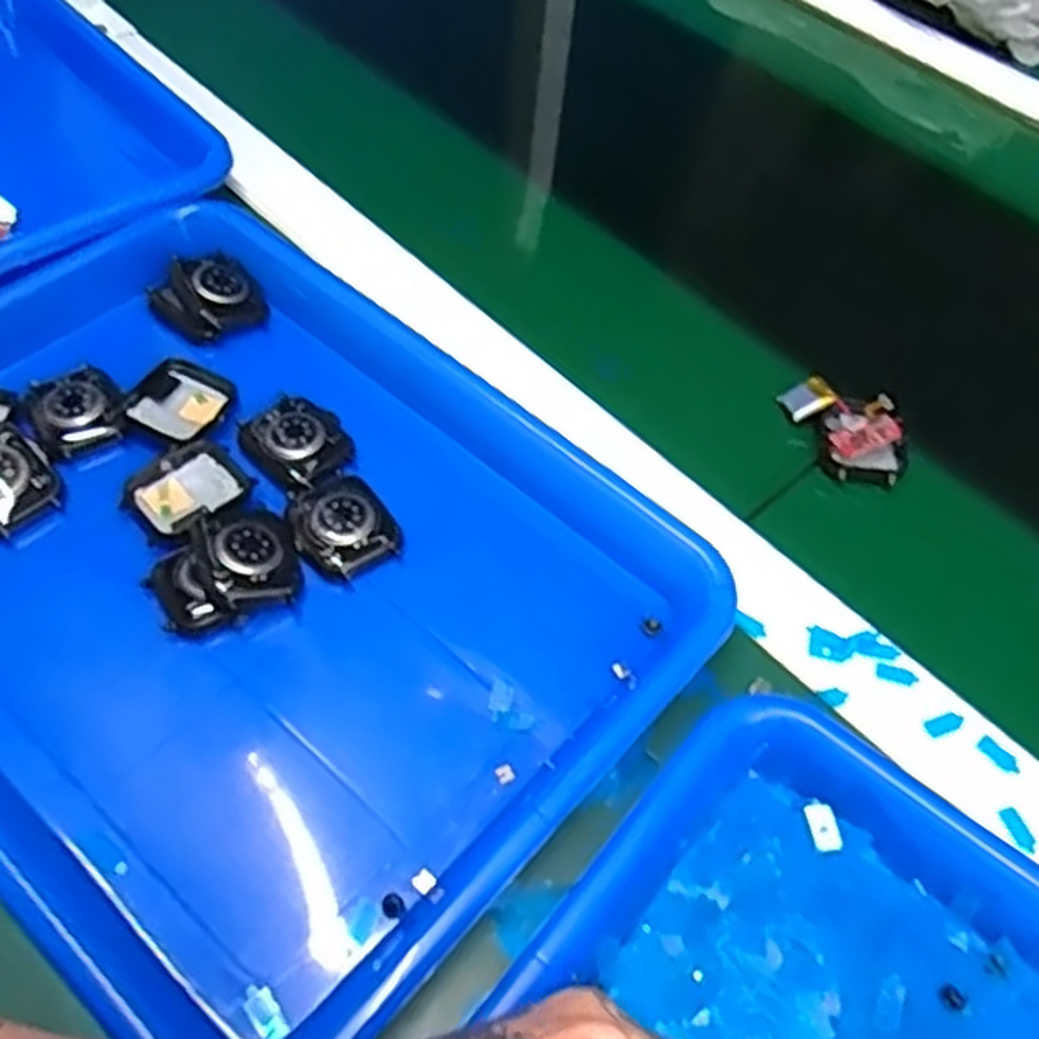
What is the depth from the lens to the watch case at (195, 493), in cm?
39.4
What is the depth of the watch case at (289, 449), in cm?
41.4
